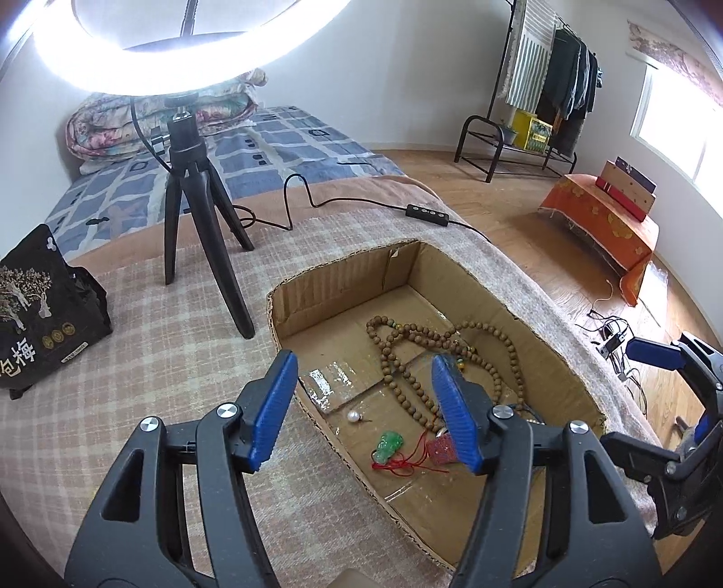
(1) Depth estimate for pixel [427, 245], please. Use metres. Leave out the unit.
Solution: 0.269
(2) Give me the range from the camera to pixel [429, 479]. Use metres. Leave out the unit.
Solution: 0.165
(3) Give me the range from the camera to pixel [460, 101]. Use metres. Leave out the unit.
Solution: 1.639
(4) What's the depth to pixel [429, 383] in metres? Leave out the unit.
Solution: 0.226
